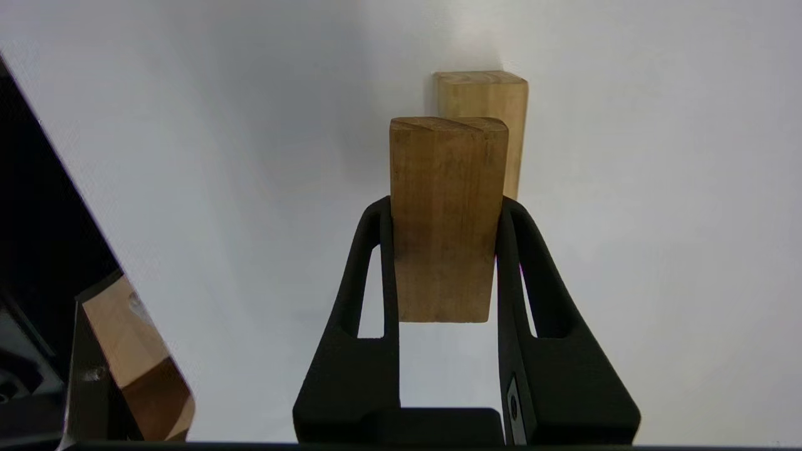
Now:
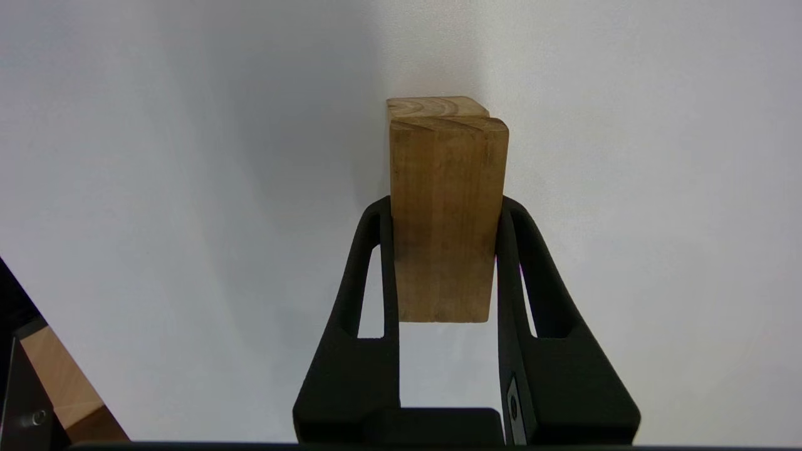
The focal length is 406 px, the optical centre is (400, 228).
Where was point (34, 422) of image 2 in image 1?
[96, 377]
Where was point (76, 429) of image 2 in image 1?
[129, 388]
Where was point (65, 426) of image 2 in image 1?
[121, 385]
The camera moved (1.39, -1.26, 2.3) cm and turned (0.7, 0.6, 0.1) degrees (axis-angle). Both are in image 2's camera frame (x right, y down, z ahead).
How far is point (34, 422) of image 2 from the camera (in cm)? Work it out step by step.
In image 1: (96, 377)
Lens distortion: small
With the camera's turn undone = (96, 377) rotated by (-0.7, -0.6, -0.1) degrees = (88, 384)
Parallax in x = 88 − 34 = 54 px
Pixels from centre = 88 − 400 = -312 px
Depth = (focal length × move right − pixels from centre × move ahead) / parallax = (406 × 1.39 − (-312) × 2.3) / 54 = (564.34 − (-717.6)) / 54 = 1281.94 / 54 = 23.7 cm
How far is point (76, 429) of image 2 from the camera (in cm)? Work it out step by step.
In image 1: (129, 388)
Lens distortion: small
With the camera's turn undone = (129, 388) rotated by (-0.7, -0.6, -0.1) degrees = (122, 395)
Parallax in x = 122 − 76 = 46 px
Pixels from centre = 122 − 400 = -278 px
Depth = (focal length × move right − pixels from centre × move ahead) / parallax = (406 × 1.39 − (-278) × 2.3) / 46 = (564.34 − (-639.4)) / 46 = 1203.74 / 46 = 26.2 cm
